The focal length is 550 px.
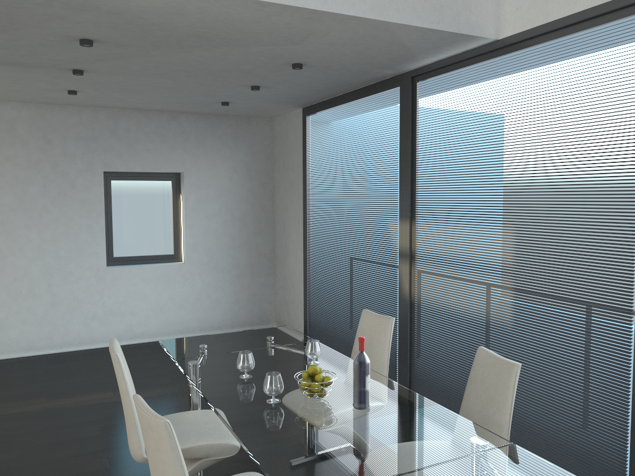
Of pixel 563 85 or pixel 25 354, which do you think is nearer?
pixel 563 85

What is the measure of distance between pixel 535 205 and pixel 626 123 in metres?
0.71

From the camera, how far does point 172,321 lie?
6.61 m

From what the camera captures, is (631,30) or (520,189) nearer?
(631,30)

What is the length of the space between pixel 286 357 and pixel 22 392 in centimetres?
292

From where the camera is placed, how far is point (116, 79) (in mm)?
4655

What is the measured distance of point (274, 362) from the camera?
3.20 metres

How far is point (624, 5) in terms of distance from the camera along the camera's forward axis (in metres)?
2.77

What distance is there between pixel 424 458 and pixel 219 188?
17.1 feet

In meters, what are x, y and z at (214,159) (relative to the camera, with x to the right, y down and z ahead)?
(-1.26, -0.96, 6.71)

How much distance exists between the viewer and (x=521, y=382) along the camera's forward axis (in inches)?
137

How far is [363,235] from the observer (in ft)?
16.9

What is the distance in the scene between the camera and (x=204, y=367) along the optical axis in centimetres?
311

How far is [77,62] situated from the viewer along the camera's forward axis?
13.4 ft

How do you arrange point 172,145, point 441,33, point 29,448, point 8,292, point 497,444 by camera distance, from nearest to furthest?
point 497,444 → point 441,33 → point 29,448 → point 8,292 → point 172,145

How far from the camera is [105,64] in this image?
416 centimetres

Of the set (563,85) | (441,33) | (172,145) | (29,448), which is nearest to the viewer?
(563,85)

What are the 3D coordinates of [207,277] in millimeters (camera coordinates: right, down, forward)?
(-1356, 493, 6774)

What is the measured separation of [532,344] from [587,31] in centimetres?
183

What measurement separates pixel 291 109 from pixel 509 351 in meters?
3.85

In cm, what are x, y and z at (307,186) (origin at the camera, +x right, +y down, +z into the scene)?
(-11, -57, 615)

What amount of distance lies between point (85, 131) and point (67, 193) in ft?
2.32

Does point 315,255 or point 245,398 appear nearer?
point 245,398
